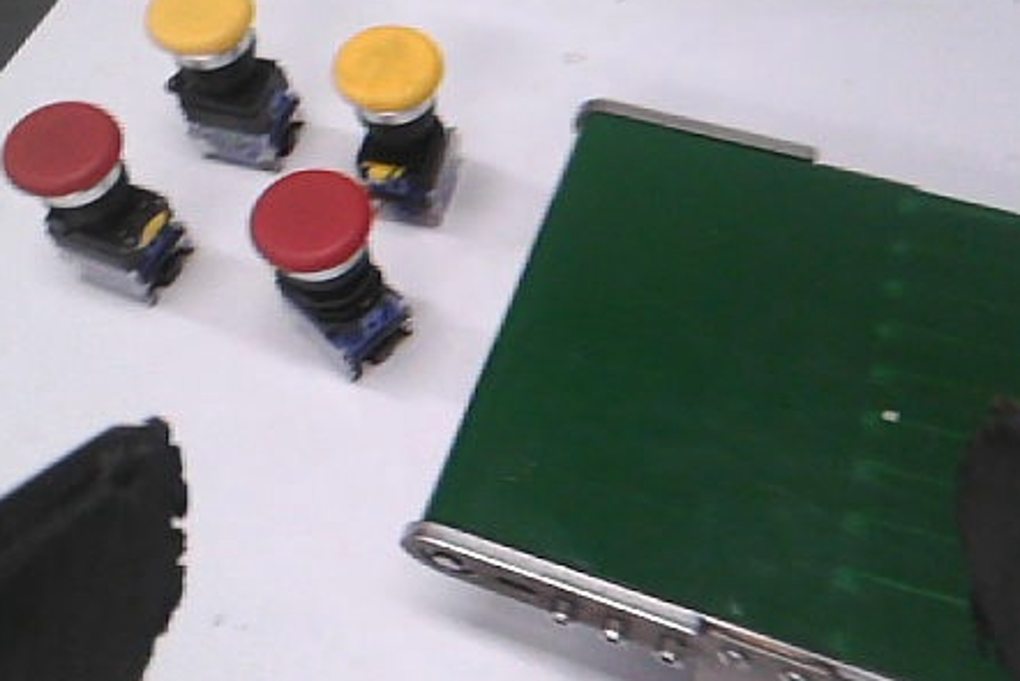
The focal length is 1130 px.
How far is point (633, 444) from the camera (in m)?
0.311
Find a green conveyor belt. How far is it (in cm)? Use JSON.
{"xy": [751, 356], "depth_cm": 32.6}
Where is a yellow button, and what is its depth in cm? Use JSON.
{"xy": [204, 15], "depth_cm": 39.8}
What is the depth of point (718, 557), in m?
0.293
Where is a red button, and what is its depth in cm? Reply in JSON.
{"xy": [65, 144], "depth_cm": 36.8}
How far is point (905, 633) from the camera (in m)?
0.282
